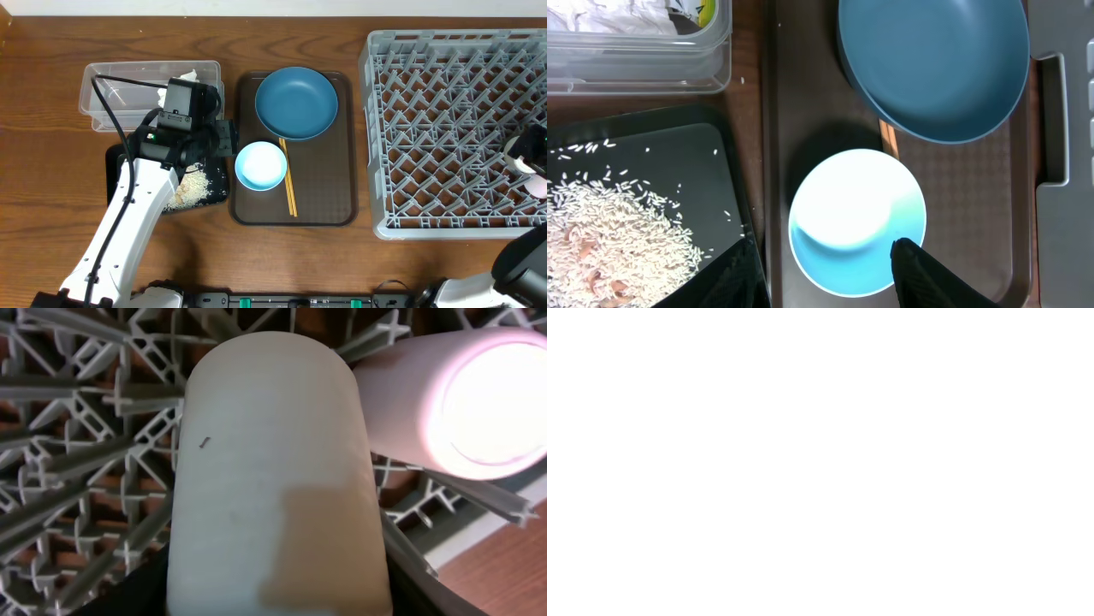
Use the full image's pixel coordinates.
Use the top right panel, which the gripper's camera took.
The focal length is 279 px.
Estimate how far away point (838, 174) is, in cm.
26.0
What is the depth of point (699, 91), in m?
0.234
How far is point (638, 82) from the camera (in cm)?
22.3
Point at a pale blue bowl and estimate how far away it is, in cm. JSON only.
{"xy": [856, 217], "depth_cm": 26.8}
